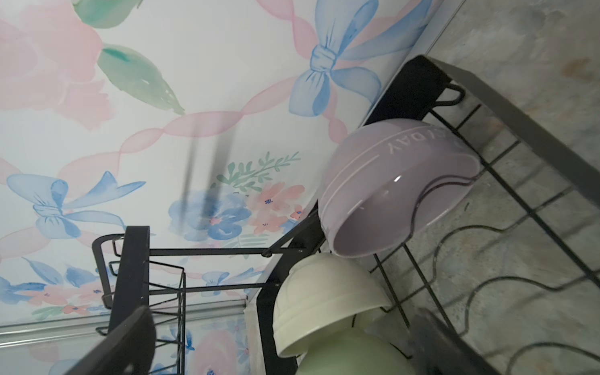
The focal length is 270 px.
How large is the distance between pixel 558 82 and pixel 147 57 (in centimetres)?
32.1

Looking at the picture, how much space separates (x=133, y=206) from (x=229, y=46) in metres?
0.27

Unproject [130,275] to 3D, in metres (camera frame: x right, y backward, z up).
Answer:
(-0.131, -0.206, -0.063)

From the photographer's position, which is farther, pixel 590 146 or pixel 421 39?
pixel 421 39

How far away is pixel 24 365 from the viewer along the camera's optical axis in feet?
1.79

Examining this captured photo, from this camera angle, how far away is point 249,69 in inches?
10.74

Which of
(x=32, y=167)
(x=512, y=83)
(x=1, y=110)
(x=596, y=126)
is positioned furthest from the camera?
(x=32, y=167)

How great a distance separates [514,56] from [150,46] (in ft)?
0.98

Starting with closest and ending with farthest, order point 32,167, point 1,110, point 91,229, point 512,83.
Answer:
point 512,83, point 1,110, point 32,167, point 91,229

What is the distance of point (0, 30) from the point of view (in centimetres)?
20.0

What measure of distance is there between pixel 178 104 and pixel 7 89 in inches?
5.85

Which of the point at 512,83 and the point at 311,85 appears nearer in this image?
the point at 512,83

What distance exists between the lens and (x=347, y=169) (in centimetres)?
18.5

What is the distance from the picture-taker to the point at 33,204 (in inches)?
13.39

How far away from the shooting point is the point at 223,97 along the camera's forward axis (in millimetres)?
290

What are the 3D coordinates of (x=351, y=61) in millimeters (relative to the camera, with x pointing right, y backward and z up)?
(56, -293, 130)

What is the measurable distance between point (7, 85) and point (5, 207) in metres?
0.19

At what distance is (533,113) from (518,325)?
0.14 metres

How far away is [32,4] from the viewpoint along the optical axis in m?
0.19

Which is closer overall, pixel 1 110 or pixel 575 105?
pixel 575 105

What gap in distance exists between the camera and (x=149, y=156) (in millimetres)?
326

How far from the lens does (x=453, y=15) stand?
25.4 centimetres

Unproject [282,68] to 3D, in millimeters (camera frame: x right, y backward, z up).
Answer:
(-20, -281, 119)
